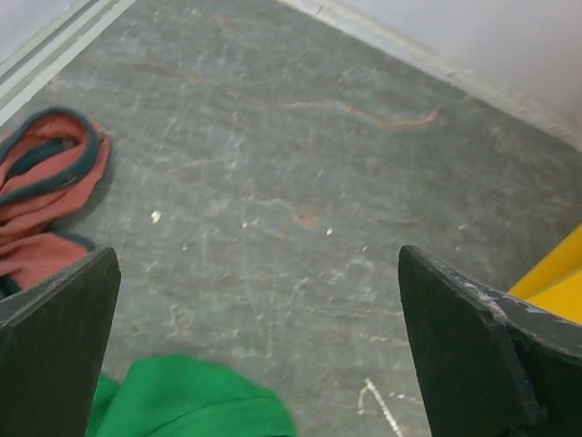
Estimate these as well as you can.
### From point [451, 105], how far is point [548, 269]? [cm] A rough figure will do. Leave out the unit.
21

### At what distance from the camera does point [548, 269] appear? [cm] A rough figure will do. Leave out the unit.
44

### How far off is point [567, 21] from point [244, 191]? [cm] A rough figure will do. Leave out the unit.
37

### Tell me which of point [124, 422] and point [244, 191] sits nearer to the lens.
point [124, 422]

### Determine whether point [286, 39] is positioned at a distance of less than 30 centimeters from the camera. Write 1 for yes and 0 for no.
0

